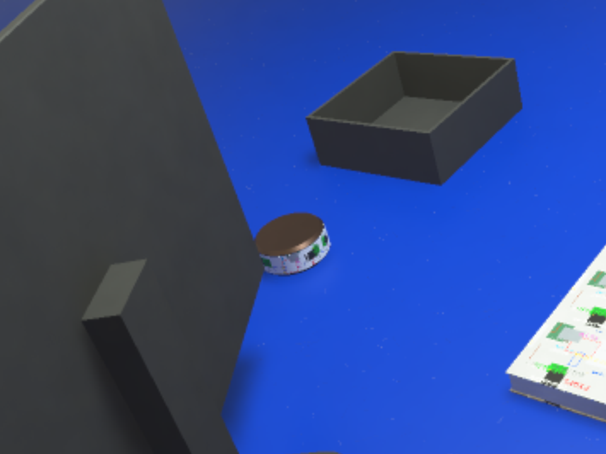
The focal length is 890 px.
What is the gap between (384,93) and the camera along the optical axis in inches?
50.71

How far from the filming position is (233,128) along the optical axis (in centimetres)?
140.6

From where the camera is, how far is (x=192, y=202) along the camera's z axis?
28.13 inches

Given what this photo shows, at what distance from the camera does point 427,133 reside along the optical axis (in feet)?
3.449

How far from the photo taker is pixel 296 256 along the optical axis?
99.8 cm

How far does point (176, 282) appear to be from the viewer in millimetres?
662

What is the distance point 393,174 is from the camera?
1133mm

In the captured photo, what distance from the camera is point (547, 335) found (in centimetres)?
77.6

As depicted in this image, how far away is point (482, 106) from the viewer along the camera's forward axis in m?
1.121

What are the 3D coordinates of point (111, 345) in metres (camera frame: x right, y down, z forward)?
(-0.113, 0.070, 0.532)

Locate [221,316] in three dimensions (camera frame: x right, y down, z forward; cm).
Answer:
(-6.7, 7.3, 73.3)
